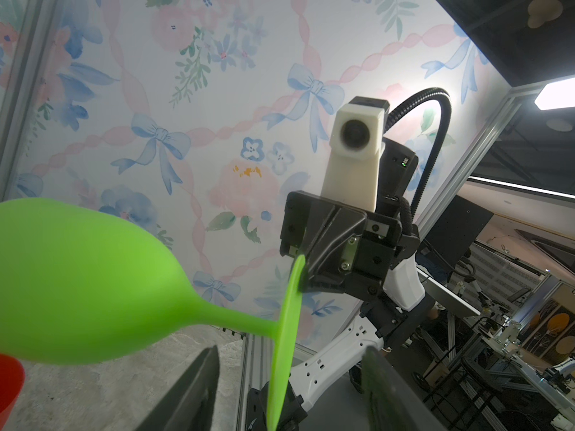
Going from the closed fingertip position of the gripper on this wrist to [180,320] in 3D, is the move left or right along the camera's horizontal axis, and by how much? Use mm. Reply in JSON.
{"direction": "left", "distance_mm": 57}

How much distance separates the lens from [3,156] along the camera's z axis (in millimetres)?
575

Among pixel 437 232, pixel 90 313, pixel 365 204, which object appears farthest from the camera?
pixel 437 232

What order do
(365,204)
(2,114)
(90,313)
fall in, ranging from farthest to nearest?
(2,114) > (365,204) > (90,313)

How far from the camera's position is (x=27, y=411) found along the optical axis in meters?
0.352

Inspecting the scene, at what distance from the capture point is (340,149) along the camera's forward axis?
18.6 cm

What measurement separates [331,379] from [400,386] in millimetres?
447

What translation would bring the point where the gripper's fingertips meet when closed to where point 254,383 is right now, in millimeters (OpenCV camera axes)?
(-83, 341, 502)

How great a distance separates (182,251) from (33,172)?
398 millimetres

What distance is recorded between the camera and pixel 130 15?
0.544m

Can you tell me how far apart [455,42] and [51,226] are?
2.640ft

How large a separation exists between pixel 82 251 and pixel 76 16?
2.270 ft

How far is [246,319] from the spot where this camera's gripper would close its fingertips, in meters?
0.039

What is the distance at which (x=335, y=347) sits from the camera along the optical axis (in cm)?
46.6

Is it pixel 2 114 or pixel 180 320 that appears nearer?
pixel 180 320

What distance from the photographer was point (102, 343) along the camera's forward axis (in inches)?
4.57

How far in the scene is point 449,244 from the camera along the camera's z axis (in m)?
0.801

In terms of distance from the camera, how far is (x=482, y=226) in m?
0.770

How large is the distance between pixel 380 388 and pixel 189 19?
2.311 ft

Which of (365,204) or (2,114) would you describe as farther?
(2,114)

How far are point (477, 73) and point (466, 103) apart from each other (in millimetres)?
66

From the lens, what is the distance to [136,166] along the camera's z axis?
625 millimetres

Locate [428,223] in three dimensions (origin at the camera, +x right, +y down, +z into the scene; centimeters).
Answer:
(41.7, 2.5, 70.9)

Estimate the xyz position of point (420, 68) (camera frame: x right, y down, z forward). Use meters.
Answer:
(0.326, -0.334, 0.595)

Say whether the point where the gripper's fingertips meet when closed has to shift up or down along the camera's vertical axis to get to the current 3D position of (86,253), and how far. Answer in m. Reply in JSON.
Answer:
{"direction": "up", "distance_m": 0.036}

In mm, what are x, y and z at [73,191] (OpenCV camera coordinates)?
(-554, -58, 632)
